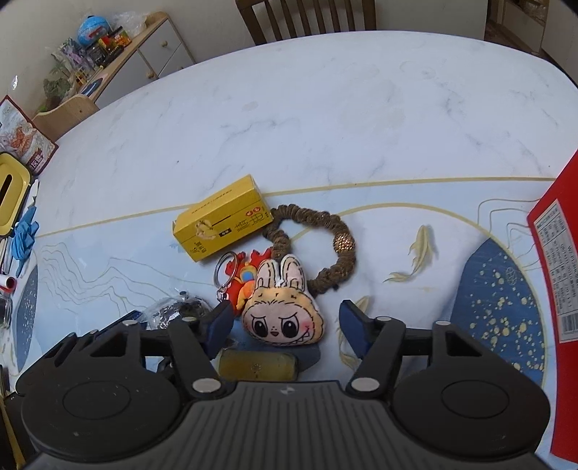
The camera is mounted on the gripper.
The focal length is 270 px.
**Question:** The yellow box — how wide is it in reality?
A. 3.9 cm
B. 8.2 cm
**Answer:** A

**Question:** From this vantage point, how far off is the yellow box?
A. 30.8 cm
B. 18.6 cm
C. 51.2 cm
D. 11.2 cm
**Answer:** B

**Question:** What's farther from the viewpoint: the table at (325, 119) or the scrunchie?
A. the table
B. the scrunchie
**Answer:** A

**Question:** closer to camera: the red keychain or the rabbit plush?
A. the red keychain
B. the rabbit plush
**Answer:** B

